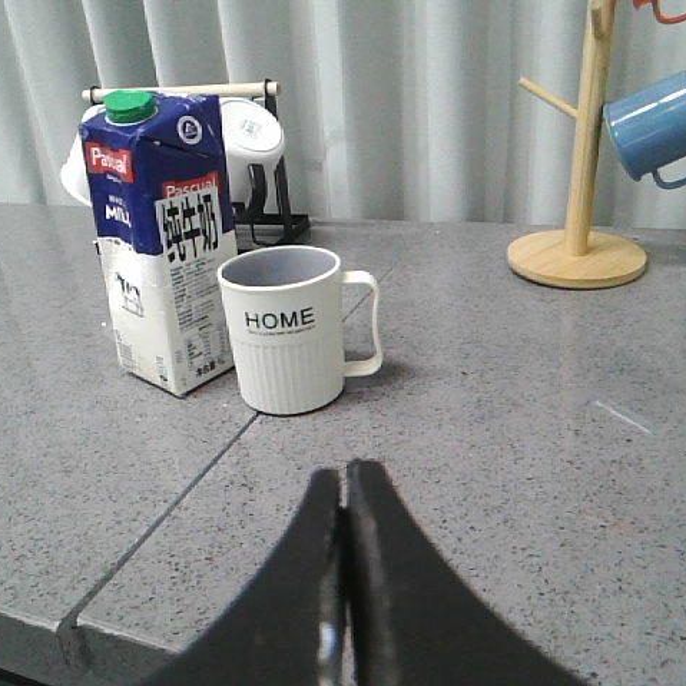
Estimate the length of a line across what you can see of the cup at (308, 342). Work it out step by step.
Real size ≈ 11.6 cm
Edge pixels: (291, 244), (320, 405)
Size in pixels = sqrt((320 - 291)^2 + (405 - 244)^2) = 164 px
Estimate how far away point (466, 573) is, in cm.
34.3
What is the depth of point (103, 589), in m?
0.35
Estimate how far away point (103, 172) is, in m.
0.47
